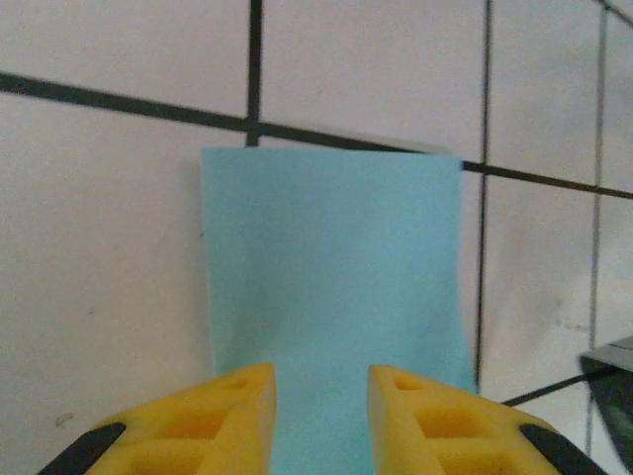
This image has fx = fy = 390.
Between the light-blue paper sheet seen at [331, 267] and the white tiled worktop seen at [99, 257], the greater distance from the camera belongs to the light-blue paper sheet.
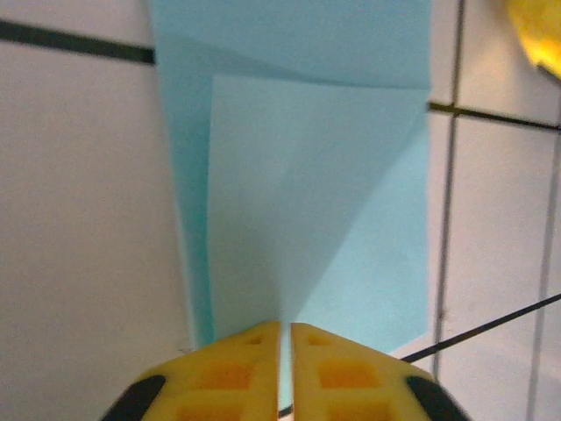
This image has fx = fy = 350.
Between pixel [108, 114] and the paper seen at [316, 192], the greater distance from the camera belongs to the paper seen at [316, 192].
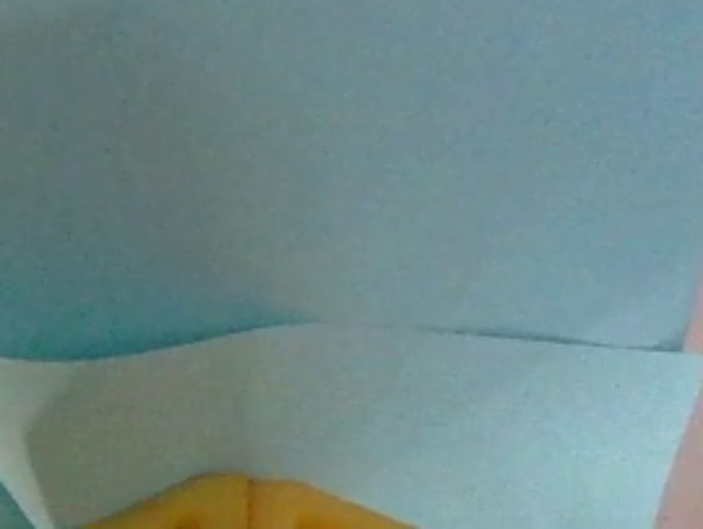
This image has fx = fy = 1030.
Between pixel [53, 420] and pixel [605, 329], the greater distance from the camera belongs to pixel [605, 329].
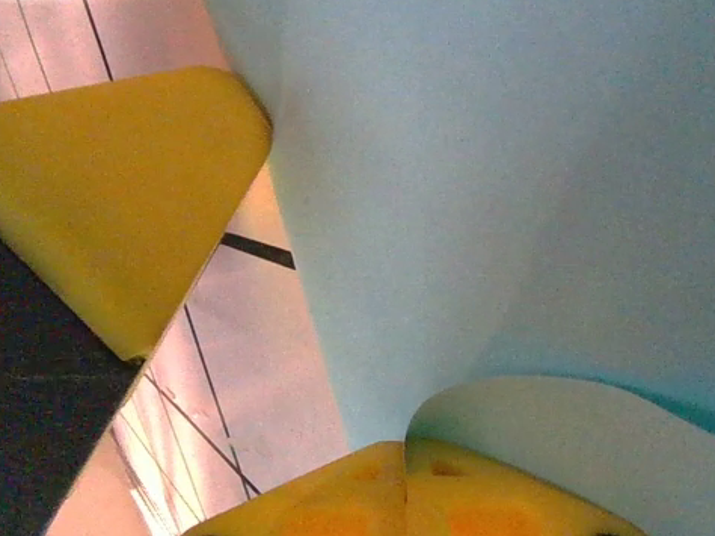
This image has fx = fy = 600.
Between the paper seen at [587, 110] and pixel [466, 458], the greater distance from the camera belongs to pixel [466, 458].
